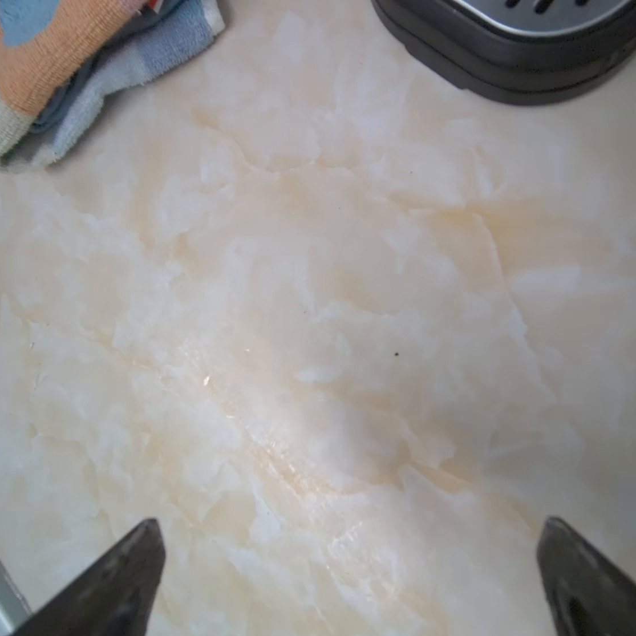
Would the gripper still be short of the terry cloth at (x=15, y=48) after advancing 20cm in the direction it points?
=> Nope
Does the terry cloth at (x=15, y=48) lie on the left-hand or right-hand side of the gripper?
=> With the gripper as reference, the terry cloth at (x=15, y=48) sits to the left.
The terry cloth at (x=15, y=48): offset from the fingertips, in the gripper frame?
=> The TCP reaches the terry cloth at (x=15, y=48) after a tool-frame translation of 14.2cm left, 11.4cm up and 12.8cm forward.
